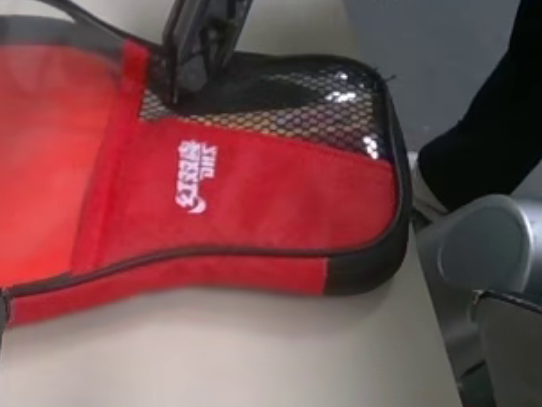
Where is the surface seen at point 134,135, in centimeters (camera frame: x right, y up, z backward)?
(-5.5, 2.7, -28.1)

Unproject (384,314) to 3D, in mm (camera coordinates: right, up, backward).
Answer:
(40, -40, -261)

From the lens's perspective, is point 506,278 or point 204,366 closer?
point 204,366

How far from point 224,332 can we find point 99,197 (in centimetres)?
6.8

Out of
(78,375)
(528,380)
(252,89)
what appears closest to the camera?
(528,380)

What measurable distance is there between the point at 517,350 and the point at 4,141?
23.3cm

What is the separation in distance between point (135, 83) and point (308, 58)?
75 millimetres

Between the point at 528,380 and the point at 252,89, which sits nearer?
the point at 528,380

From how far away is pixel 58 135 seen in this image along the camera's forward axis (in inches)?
11.09

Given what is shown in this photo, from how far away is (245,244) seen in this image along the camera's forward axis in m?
0.249

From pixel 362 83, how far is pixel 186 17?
7.8cm

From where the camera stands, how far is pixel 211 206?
257 millimetres

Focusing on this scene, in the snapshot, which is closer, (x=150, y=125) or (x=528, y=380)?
(x=528, y=380)

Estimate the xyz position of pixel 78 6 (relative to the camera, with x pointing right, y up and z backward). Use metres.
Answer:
(-0.090, 0.092, -0.329)

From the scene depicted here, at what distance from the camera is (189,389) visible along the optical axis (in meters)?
0.229

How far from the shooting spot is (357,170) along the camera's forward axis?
27.5 cm

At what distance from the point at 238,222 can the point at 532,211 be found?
145mm

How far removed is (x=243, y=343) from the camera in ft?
0.796

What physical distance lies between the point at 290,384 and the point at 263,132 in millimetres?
101

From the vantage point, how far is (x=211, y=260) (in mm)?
245

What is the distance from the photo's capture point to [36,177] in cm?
26.6

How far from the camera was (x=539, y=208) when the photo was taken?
1.093ft

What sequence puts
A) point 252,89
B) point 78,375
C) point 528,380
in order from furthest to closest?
point 252,89
point 78,375
point 528,380
